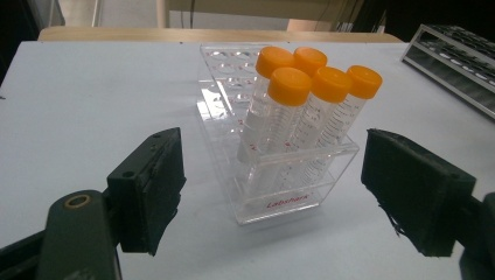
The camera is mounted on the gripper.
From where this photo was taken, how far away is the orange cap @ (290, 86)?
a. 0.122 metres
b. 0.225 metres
a. 0.122 metres

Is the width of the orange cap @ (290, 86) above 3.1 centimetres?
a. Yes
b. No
b. No

